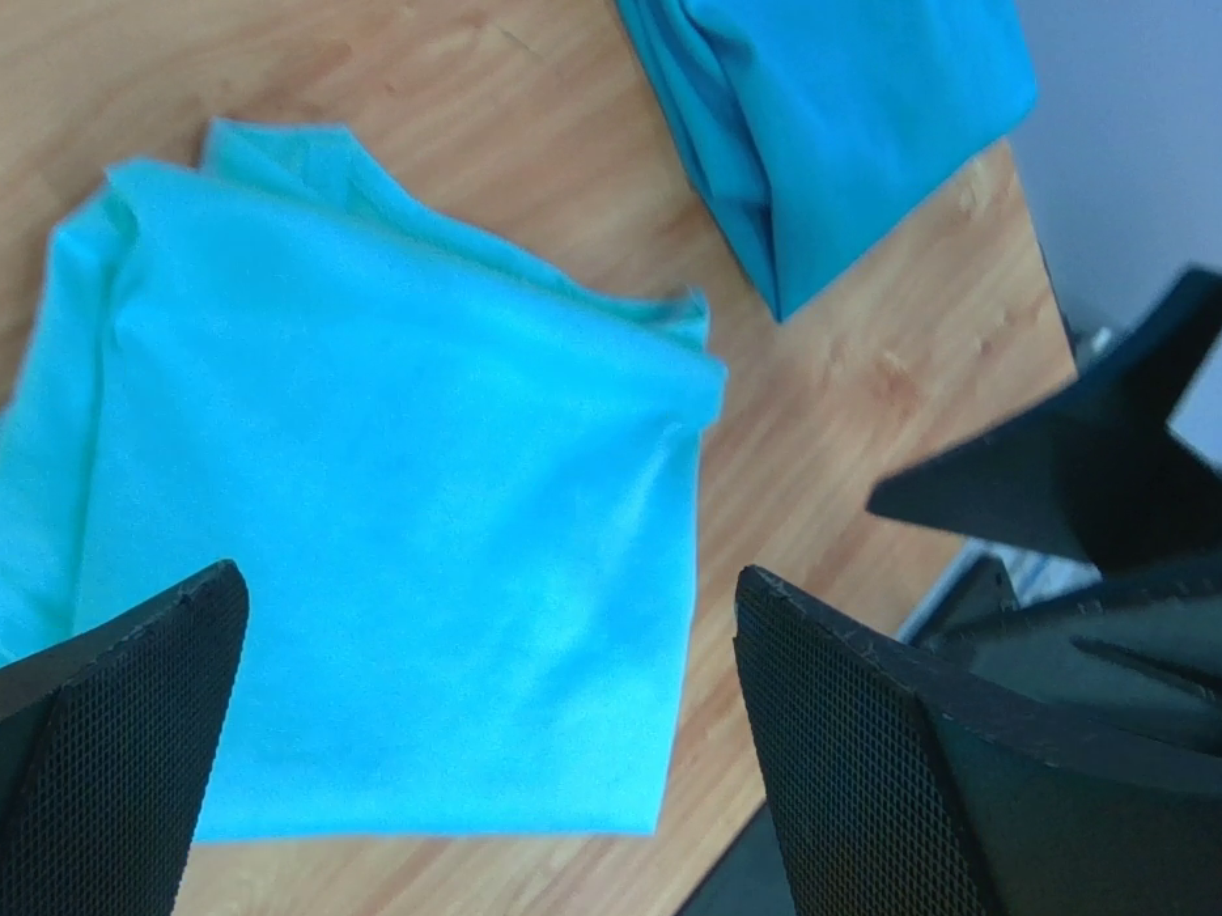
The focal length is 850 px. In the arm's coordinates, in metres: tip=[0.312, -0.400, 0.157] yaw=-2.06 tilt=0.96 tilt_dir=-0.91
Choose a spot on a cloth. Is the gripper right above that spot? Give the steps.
Cloth: at (338, 401)
Where the gripper would land: (280, 530)
Gap right in the image ≈ 0.017 m
Gap up in the image ≈ 0.040 m
Image right, in the arm's axes = (cos(yaw), sin(yaw)) = (cos(-2.06), sin(-2.06)) = (-0.470, -0.883)
Image up, in the arm's axes = (-sin(yaw), cos(yaw)) = (0.883, -0.470)
Move = gap right × image right + gap up × image up = 0.017 × (-0.470, -0.883) + 0.040 × (0.883, -0.470) = (0.027, -0.034) m
New position = tip + move = (0.312, -0.400) + (0.027, -0.034) = (0.339, -0.434) m
Length of the move = √(0.027² + (-0.034)²) = 0.043 m
Lined up (within 0.02 m)? 0.043 ≥ 0.02, so no
